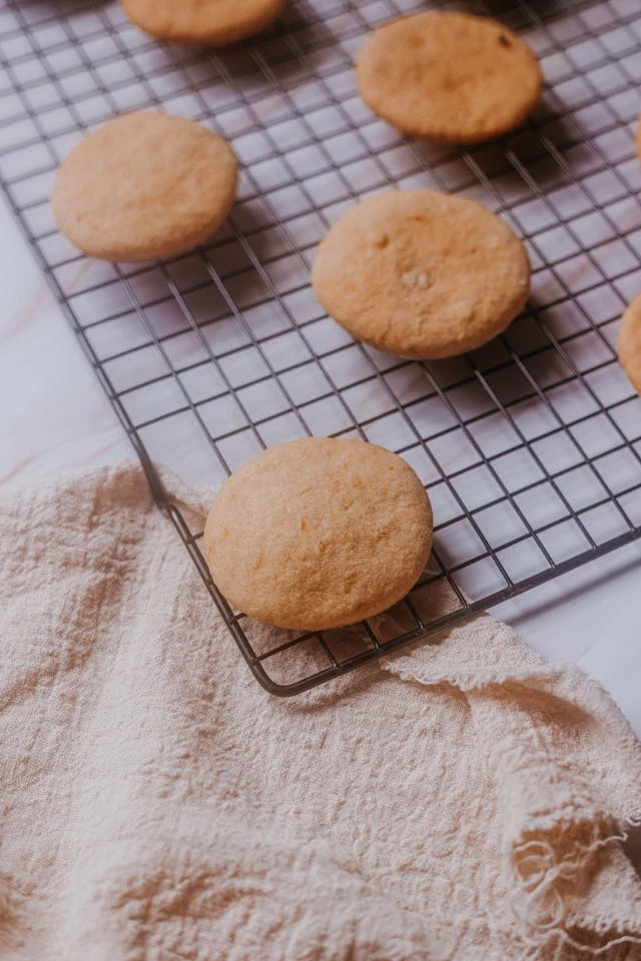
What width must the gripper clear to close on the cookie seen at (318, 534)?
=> I'd put it at 6.4 centimeters.
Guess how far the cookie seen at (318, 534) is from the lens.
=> Looks like 39.1 centimeters.
